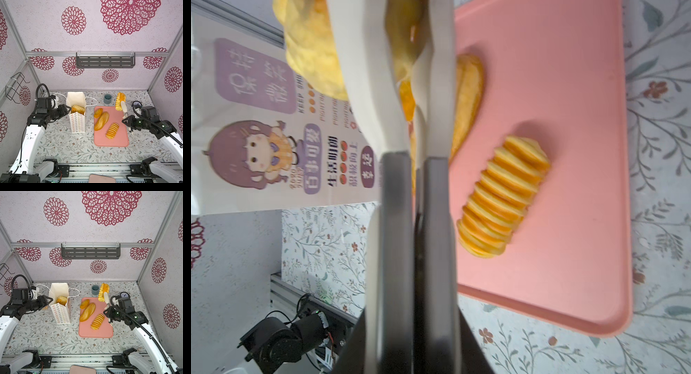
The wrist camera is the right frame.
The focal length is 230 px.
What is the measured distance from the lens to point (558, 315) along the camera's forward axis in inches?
11.06

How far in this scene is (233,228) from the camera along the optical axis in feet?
2.009

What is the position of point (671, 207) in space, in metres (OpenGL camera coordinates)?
(0.203, -0.016, -0.237)

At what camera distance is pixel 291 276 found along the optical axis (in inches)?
24.68

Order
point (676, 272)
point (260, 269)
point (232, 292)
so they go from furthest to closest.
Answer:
point (260, 269), point (232, 292), point (676, 272)

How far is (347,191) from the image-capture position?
0.357 m

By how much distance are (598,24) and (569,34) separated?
25 millimetres

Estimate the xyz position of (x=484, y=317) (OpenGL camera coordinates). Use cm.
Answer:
(5.5, -16.2, -33.1)

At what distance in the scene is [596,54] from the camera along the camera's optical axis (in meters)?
0.259

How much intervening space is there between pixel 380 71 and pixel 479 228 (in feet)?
0.806

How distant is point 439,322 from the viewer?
6.3 centimetres

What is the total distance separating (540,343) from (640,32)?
0.324 m

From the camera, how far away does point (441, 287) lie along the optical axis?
0.210 feet

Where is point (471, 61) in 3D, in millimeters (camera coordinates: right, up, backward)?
(38, 152, -299)

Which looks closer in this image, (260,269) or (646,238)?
(646,238)

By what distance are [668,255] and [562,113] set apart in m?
0.155

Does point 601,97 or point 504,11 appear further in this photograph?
point 504,11

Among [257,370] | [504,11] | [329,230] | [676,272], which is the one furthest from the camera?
[329,230]

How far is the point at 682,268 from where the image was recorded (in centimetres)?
23.5

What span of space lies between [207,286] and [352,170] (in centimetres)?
59.0

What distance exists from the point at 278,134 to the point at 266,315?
2.298 ft

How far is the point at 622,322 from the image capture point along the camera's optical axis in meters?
0.247
